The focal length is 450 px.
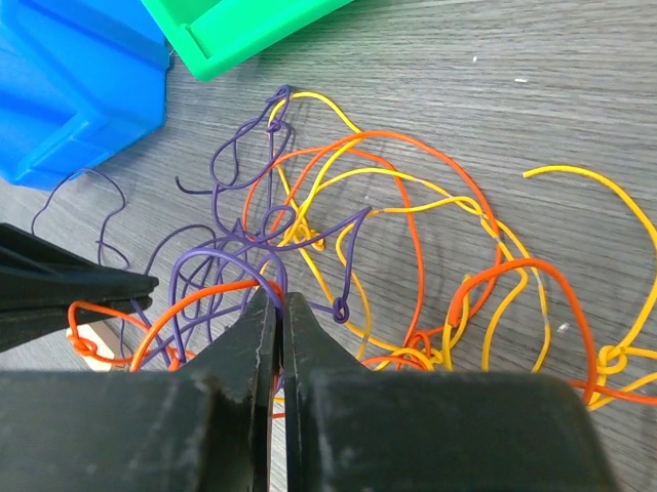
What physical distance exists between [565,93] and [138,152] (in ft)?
0.932

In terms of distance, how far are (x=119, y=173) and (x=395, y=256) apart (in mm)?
254

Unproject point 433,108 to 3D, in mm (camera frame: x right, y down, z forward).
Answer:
(44, -58, 191)

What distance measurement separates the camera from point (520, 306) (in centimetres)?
16.1

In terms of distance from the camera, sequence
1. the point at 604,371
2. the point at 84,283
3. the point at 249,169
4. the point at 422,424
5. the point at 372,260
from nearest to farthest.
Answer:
the point at 422,424 → the point at 604,371 → the point at 84,283 → the point at 372,260 → the point at 249,169

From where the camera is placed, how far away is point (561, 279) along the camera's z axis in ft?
0.495

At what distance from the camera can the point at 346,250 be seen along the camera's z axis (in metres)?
0.207

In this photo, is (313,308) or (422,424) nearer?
(422,424)

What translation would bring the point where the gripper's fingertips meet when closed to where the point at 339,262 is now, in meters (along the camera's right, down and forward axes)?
(0.021, -0.009, 0.060)

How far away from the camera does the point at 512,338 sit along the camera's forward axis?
162 millimetres

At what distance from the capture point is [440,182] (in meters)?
0.185

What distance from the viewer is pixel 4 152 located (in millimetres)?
328

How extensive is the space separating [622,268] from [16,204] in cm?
56.2

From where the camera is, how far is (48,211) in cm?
41.8

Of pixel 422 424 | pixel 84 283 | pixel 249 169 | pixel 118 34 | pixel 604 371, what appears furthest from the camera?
pixel 118 34

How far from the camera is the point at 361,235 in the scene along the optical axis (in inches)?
8.00

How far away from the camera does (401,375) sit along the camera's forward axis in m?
0.035

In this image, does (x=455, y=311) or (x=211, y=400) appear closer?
(x=211, y=400)

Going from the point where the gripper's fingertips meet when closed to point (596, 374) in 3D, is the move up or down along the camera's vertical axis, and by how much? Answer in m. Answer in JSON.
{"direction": "down", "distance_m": 0.022}

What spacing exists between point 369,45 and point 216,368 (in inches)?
7.22

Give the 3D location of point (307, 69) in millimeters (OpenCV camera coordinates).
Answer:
(-12, -94, 236)

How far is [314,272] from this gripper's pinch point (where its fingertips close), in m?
0.066

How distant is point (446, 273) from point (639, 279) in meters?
0.060

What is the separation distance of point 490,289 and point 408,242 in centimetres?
3.8

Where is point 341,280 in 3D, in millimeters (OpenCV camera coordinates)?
(5, 16, 206)

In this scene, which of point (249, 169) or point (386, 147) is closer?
point (386, 147)

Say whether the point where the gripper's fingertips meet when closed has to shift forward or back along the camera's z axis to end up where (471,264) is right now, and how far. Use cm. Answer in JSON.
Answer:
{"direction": "forward", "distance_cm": 2.5}
